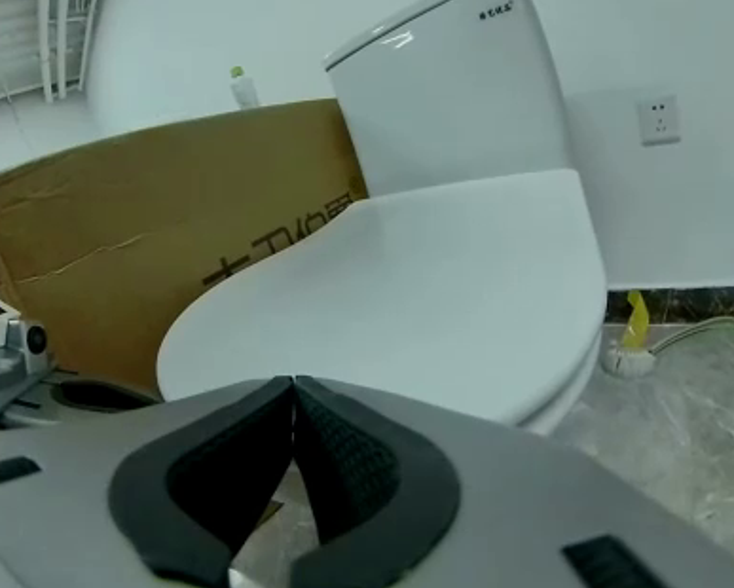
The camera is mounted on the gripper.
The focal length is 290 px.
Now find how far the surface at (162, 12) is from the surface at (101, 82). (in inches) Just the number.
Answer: 66.1
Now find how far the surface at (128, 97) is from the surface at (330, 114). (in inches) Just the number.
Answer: 84.2
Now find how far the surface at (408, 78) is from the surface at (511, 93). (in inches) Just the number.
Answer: 6.0
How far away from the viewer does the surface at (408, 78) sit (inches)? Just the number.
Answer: 14.5
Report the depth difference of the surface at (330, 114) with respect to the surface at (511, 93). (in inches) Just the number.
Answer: 6.5
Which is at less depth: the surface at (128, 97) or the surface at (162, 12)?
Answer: surface at (162, 12)
